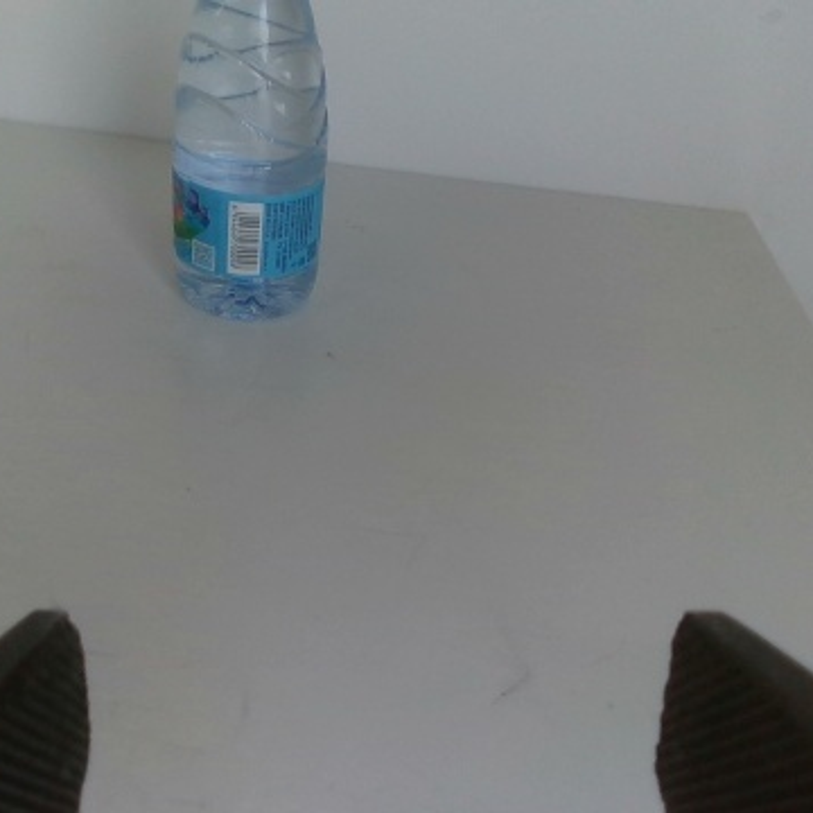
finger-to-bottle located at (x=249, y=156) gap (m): 0.315
